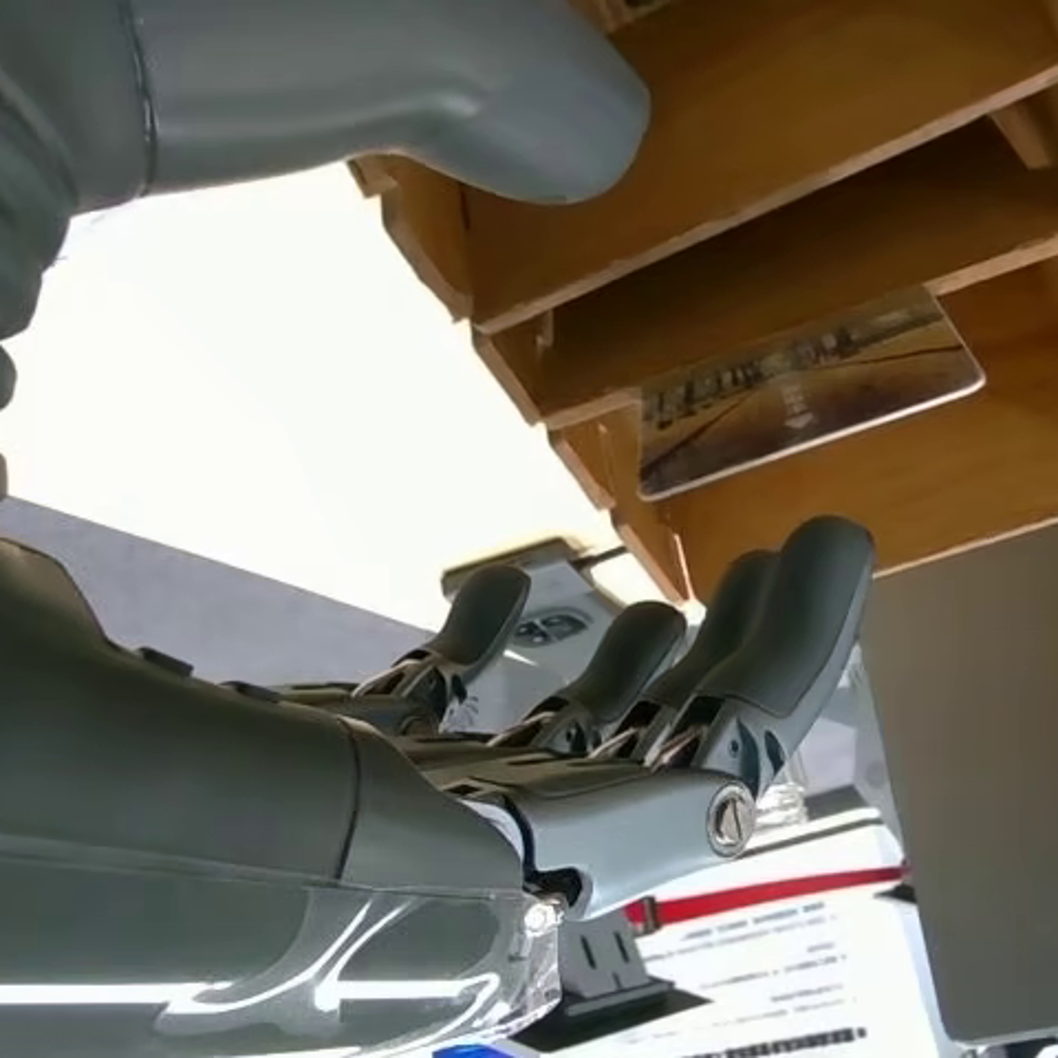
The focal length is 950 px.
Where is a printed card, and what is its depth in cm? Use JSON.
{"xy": [805, 391], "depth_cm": 14.8}
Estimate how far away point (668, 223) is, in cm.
14.9
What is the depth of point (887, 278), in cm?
16.2
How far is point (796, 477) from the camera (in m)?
0.214
